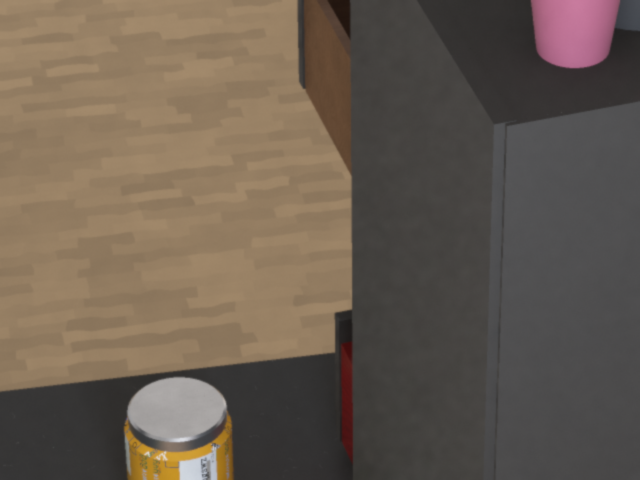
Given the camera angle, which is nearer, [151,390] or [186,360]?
[151,390]

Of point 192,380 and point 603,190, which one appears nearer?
point 603,190

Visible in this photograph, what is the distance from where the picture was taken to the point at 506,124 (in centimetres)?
182.7

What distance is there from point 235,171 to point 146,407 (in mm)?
1638

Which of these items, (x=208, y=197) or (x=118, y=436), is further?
(x=208, y=197)

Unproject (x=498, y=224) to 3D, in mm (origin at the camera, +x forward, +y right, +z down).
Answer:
(1875, 116, -10)

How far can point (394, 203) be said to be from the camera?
6.891ft

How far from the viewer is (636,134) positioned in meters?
1.86

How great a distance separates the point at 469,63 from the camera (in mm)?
1882

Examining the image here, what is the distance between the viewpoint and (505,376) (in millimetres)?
1951

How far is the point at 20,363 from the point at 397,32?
1.75 metres

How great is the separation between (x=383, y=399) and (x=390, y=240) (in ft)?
0.55

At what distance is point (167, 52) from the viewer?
4250mm

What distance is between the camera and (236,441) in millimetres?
2548

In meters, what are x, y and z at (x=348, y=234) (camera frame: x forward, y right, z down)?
(3.889, 0.038, -0.007)

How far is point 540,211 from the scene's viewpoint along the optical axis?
73.82 inches

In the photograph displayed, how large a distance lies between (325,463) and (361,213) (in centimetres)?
38.9
